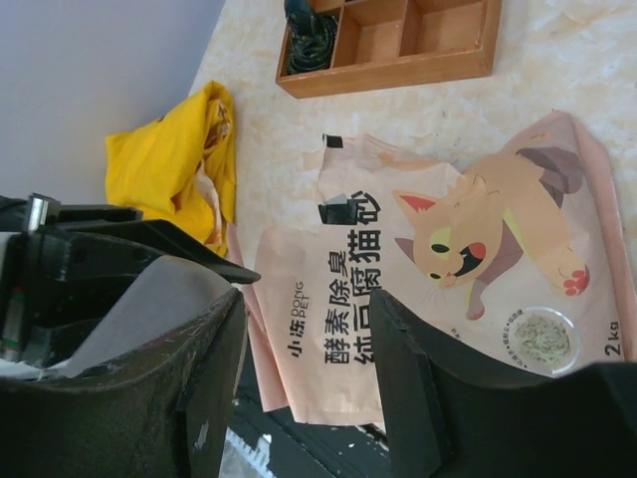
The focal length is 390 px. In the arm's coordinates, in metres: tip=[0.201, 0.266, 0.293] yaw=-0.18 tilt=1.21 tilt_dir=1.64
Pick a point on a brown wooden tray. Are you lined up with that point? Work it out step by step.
Brown wooden tray: pixel (372, 50)
Going straight down, the gripper lands at: (451, 322)
Offset right in the image ≈ -0.080 m
Offset up in the image ≈ 0.340 m
Image right, in the arm's axes = (cos(yaw), sin(yaw)) = (cos(-0.18), sin(-0.18)) = (0.984, -0.179)
Image up, in the arm's axes = (-sin(yaw), cos(yaw)) = (0.179, 0.984)
Move = offset right · image right + offset up · image up = -0.080 · (0.984, -0.179) + 0.340 · (0.179, 0.984) = (-0.018, 0.349) m
Target = tip + move = (0.201, 0.266) + (-0.018, 0.349) = (0.183, 0.615) m
Distance to move = √((-0.018)² + 0.349²) = 0.349 m
Lined up (within 0.02 m)? 0.349 ≥ 0.02, so no
